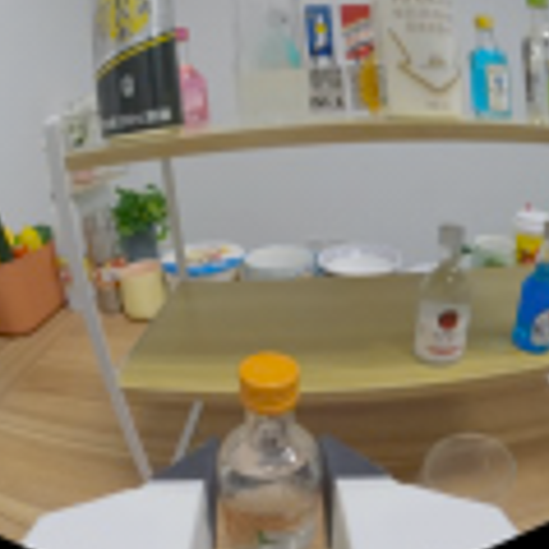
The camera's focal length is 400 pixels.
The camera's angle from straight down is 68 degrees.
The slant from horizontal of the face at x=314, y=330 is 1 degree.
